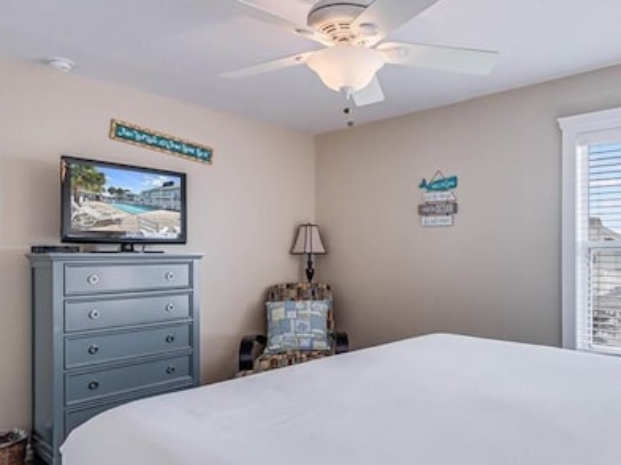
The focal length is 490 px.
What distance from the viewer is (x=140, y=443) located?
1301 mm

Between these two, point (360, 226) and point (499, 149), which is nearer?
point (499, 149)

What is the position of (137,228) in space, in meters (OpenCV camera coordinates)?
(-1.16, -0.02, 3.59)

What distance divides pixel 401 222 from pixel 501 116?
1148 mm

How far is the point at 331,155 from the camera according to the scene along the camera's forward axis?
4701mm

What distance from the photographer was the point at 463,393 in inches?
63.0

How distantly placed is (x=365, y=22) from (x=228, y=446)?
149 cm

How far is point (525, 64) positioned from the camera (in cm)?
290

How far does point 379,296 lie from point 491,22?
7.93 feet

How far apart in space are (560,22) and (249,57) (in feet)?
5.62

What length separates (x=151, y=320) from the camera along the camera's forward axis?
334 centimetres

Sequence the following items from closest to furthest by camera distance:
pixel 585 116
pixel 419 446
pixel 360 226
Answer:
1. pixel 419 446
2. pixel 585 116
3. pixel 360 226

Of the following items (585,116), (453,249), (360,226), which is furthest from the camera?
(360,226)

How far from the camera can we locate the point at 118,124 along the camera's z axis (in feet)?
12.2

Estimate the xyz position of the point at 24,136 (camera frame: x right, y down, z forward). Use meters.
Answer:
(-1.71, -0.57, 3.35)

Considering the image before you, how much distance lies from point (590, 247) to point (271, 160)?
109 inches

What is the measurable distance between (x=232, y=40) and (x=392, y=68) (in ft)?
3.19

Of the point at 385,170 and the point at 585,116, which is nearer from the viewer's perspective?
the point at 585,116

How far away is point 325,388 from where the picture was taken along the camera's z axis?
1700 mm

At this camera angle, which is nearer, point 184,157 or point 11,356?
point 11,356

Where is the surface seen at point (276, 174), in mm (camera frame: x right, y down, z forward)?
(-281, -514, 4591)

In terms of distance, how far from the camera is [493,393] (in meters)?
1.58

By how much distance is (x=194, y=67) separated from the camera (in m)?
3.26
